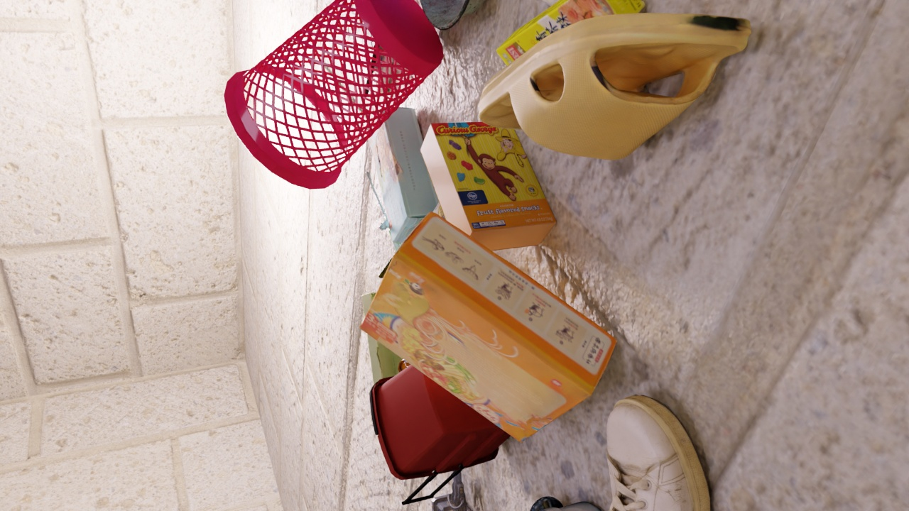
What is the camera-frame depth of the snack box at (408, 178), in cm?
87.8
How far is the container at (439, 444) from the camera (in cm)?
74.5
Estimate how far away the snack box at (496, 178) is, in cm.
63.4
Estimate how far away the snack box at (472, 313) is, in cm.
59.5
